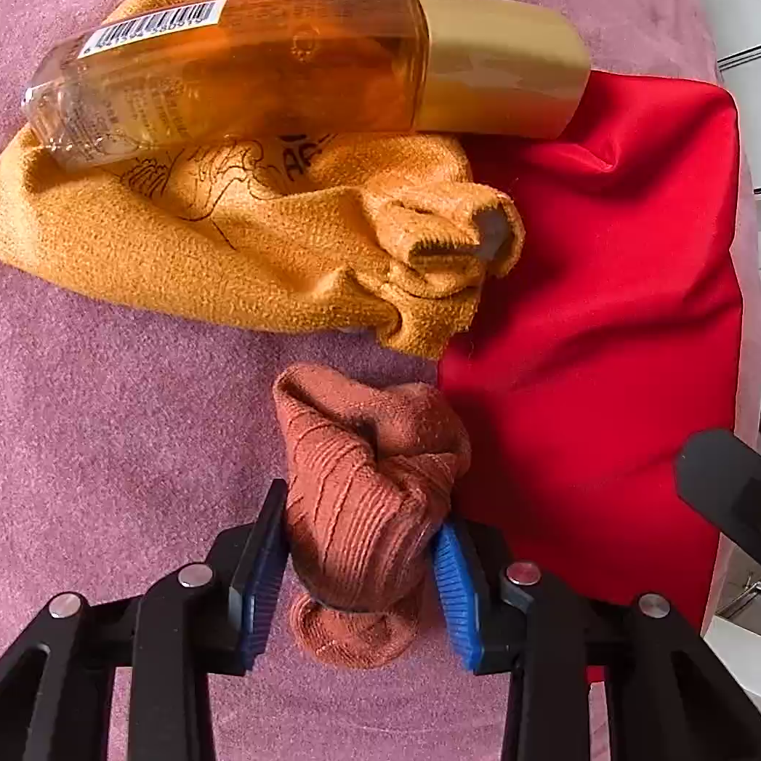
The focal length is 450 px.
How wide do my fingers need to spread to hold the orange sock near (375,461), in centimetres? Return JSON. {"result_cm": 3.7}
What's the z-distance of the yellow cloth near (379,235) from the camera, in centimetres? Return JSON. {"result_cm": 8.0}
